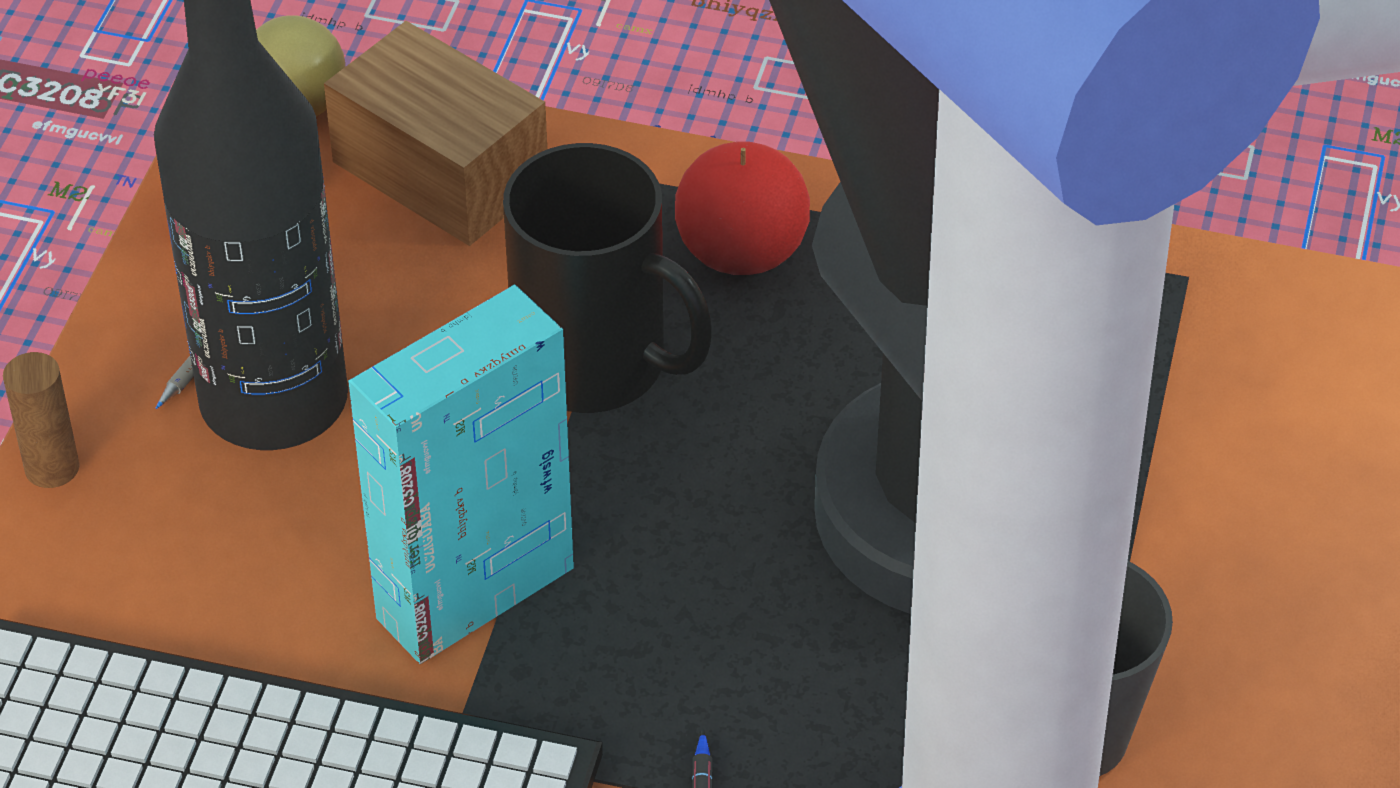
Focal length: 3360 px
What is the distance between the camera and the mug at 602,283? 1.63 m
Work out how far the cylinder at 41,419 is from the camera's viewpoint. 1.63 m
Tell me which of the block at 433,129 and the spot at 686,128 sits nearer to the lens. the block at 433,129
At what distance from the camera does the spot at 633,333 appear? 1.67 m
distance camera the spot at 74,464 1.67 m
Find which of the spot at 169,48 and the box at 465,471 lies farther from the camera. the spot at 169,48
Is the camera more than 3.7 m away from the spot at 198,126? no
